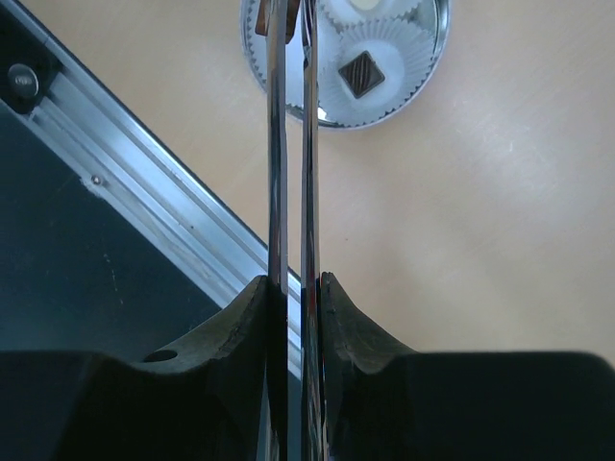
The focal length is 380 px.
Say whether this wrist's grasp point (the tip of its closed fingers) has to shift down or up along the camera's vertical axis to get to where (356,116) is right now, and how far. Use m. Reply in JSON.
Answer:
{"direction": "up", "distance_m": 0.109}

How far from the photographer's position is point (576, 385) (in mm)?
32

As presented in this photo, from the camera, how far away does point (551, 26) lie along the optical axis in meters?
0.272

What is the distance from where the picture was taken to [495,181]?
0.317 m

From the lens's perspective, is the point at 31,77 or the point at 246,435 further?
the point at 31,77

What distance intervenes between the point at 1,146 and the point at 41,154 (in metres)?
0.046

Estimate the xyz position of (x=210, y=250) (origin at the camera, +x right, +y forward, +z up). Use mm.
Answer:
(-100, 387, -17)

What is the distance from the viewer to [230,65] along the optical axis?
320 mm

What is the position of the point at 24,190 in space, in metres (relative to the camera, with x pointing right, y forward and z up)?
(-0.300, 0.396, 0.045)

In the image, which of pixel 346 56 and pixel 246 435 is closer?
pixel 246 435

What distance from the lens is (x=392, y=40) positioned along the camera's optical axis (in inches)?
10.86

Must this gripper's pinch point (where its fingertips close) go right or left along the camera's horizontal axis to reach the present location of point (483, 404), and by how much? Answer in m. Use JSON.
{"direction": "right", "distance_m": 0.020}

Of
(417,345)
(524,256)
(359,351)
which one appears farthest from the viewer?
(417,345)

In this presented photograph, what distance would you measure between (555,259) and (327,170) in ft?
0.713

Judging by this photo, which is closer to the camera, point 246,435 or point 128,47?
point 246,435

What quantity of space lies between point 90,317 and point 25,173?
0.175 m

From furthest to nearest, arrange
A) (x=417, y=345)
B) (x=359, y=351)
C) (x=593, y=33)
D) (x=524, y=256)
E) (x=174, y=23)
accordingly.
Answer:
(x=417, y=345) → (x=524, y=256) → (x=174, y=23) → (x=593, y=33) → (x=359, y=351)

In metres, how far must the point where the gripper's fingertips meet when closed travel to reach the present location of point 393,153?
0.209

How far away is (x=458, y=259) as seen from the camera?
1.142ft

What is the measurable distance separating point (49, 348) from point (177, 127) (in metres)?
0.343

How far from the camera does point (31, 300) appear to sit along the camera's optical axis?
45.0 cm

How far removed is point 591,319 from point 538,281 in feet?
0.207

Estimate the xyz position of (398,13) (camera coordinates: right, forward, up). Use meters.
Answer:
(0.062, 0.263, 0.154)

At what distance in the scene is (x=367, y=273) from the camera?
1.209 ft

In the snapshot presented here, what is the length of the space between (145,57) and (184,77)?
39 millimetres

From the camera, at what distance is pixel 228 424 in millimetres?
73

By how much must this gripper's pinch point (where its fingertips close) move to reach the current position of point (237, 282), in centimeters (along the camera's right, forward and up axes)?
(-6.9, 24.6, -3.2)
